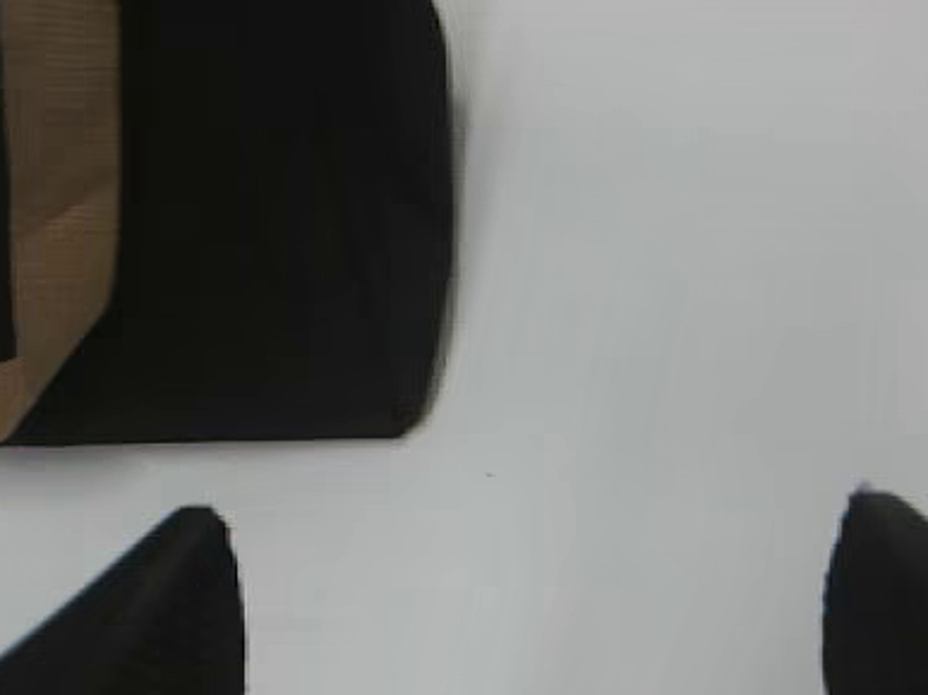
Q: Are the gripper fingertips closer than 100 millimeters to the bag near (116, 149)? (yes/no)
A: no
